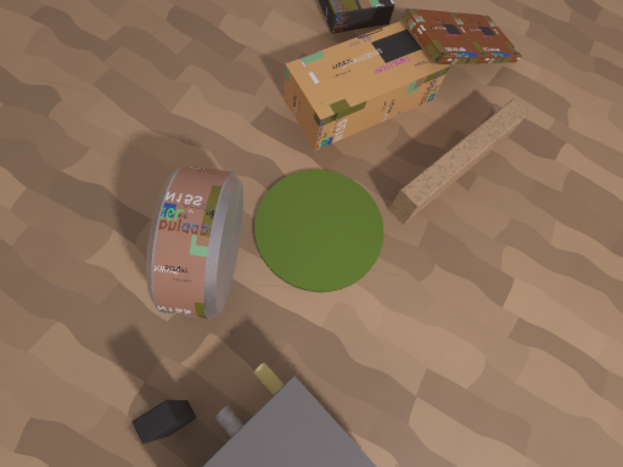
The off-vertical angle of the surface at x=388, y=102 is 0 deg.
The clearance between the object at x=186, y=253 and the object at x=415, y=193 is 10.1 centimeters.
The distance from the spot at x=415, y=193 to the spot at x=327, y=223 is 6.2 centimeters.
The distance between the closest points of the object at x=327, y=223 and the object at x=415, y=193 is 0.8 centimeters.
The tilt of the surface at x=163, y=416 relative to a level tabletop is 1 deg.
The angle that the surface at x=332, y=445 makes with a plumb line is 90 deg.
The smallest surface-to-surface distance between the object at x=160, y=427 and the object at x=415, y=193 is 18.2 centimeters.
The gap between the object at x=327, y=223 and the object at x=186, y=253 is 1.1 centimeters.
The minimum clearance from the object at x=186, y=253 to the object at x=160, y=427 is 4.3 centimeters.
